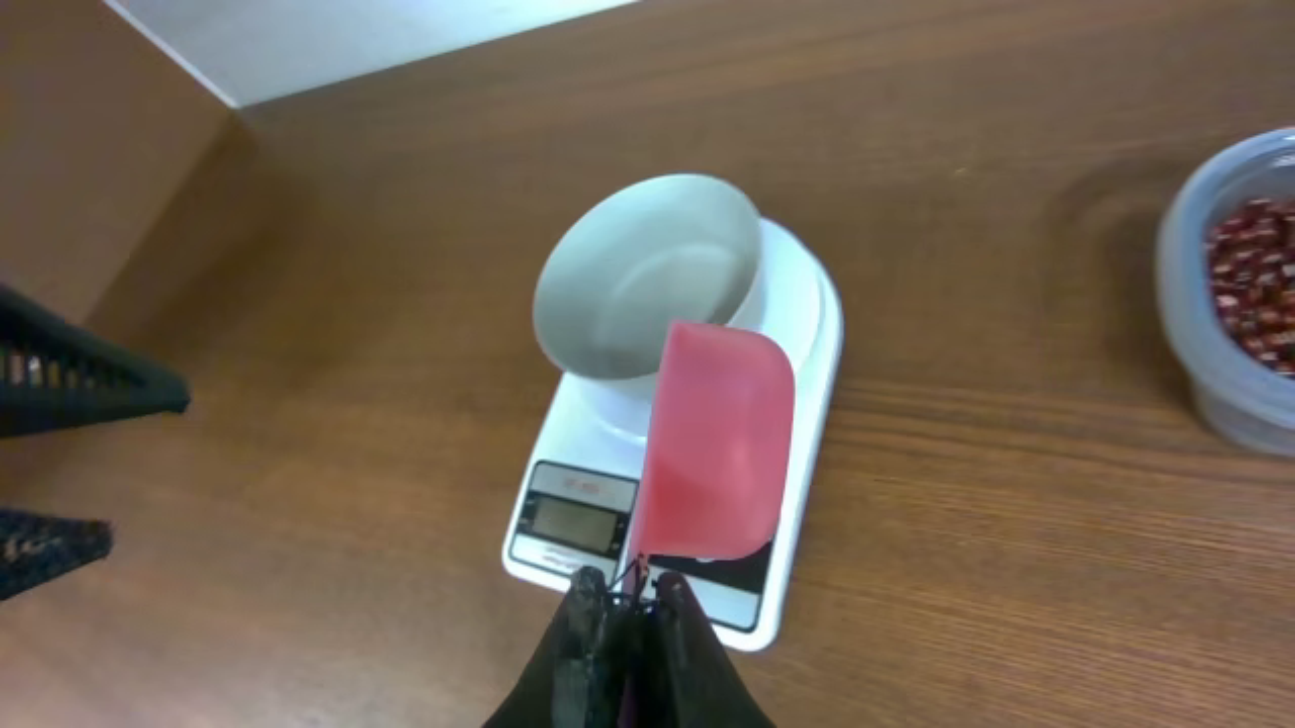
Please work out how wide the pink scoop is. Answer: around 2.4cm
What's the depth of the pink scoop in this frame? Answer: around 11.0cm
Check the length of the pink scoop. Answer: around 3.9cm
